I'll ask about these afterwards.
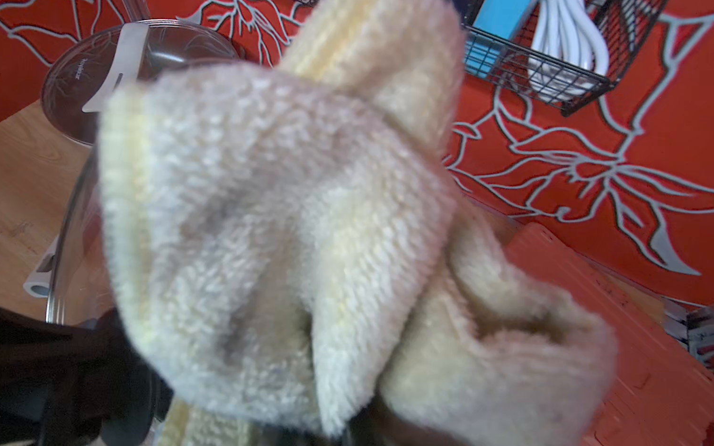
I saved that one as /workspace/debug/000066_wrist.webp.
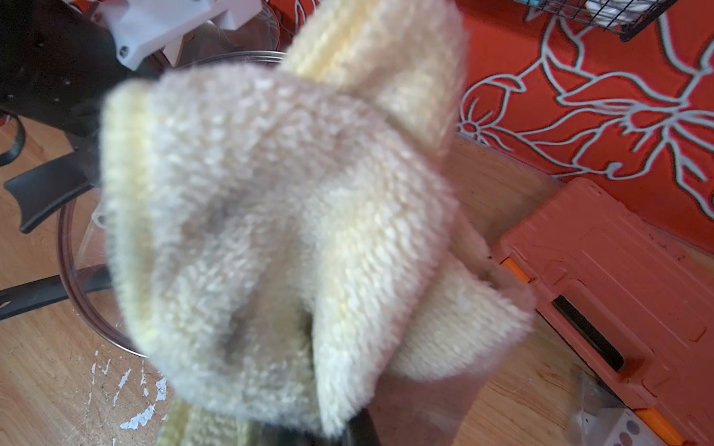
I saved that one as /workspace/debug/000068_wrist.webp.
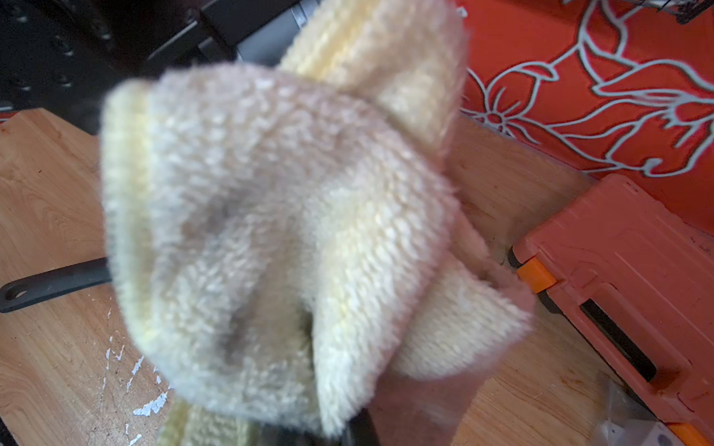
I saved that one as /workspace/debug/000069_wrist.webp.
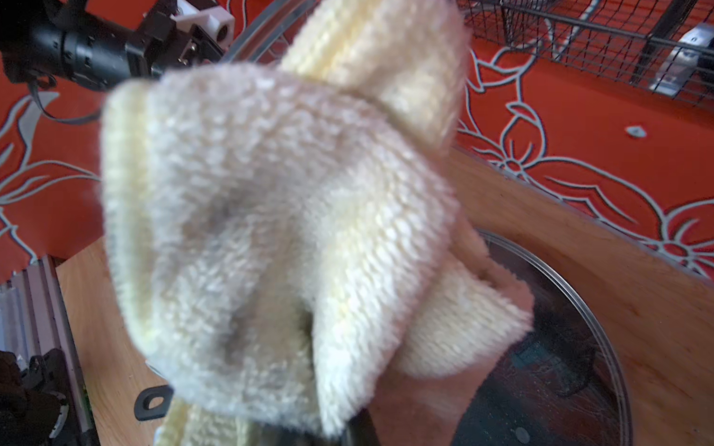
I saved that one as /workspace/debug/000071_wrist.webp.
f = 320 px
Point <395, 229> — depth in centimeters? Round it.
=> approximately 6 cm
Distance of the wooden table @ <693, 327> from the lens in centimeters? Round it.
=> approximately 44 cm
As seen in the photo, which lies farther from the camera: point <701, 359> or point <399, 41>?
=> point <701, 359>
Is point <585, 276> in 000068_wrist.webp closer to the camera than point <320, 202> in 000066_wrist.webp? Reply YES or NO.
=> NO
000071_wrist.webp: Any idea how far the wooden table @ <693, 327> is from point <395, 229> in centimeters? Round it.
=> approximately 56 cm
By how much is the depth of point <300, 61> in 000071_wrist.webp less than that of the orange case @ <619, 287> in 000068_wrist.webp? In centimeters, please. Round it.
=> 36 cm
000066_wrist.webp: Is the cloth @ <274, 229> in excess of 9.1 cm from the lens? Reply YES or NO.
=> NO
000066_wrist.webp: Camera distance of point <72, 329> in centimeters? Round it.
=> approximately 14 cm
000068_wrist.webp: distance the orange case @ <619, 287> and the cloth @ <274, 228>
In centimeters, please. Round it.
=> approximately 49 cm
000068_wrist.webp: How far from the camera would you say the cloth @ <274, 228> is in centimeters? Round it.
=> approximately 6 cm
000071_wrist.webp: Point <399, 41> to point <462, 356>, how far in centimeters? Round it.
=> approximately 7 cm
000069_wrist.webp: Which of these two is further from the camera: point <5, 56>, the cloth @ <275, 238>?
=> point <5, 56>
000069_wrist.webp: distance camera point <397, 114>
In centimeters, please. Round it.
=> approximately 6 cm
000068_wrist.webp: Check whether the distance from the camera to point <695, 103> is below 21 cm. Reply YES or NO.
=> NO
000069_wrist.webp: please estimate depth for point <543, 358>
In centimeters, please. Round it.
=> approximately 41 cm
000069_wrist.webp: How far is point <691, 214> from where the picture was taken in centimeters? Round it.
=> approximately 51 cm
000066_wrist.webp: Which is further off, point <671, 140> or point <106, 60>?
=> point <106, 60>
